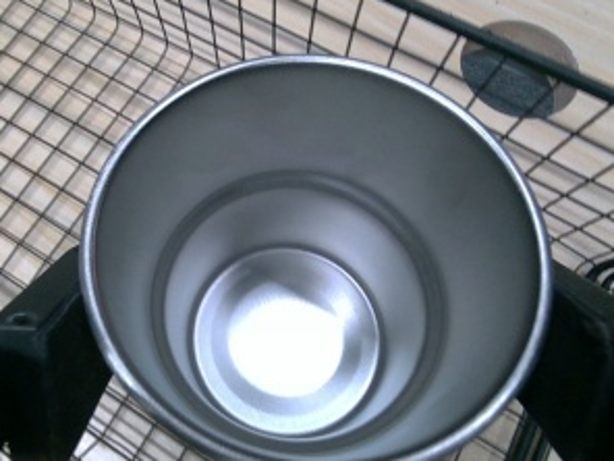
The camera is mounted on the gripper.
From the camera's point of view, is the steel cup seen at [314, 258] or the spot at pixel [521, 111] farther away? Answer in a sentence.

Of the spot at pixel [521, 111] and the steel cup seen at [314, 258], the more remote from the camera is the spot at pixel [521, 111].

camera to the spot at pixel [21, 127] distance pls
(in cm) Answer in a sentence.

Along the camera's viewing axis, the spot at pixel [21, 127] is 17.2 cm out.

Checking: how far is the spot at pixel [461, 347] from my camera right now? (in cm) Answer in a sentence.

From the viewpoint of this photo, the spot at pixel [461, 347] is 8.4 cm away.

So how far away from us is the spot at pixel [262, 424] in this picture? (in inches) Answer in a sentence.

The estimated depth of the spot at pixel [262, 424] from the camera is 4.0 in.

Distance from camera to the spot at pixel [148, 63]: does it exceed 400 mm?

no

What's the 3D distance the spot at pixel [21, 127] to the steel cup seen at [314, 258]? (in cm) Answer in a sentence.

As the crow flies, the spot at pixel [21, 127] to the steel cup seen at [314, 258] is 14.2 cm.

